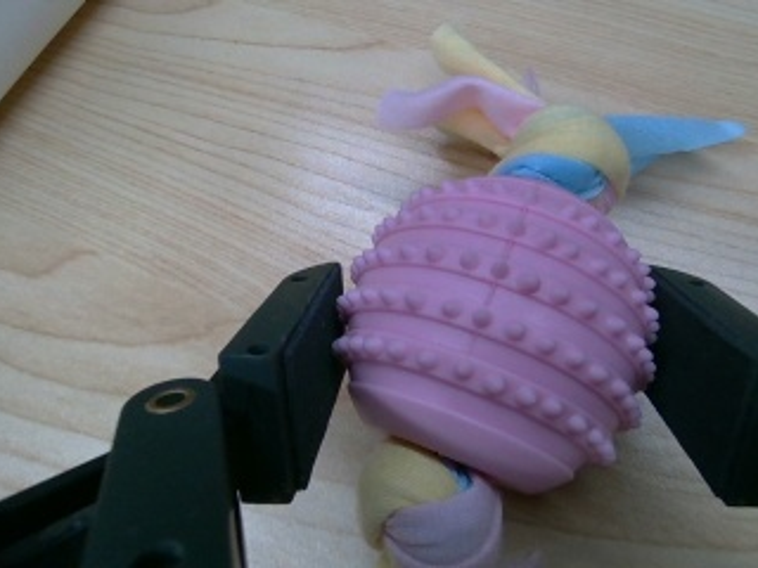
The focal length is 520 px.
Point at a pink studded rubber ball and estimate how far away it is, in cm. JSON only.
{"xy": [493, 344], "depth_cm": 6.7}
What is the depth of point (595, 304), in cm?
7.2
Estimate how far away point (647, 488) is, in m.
0.11
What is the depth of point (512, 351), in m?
0.07
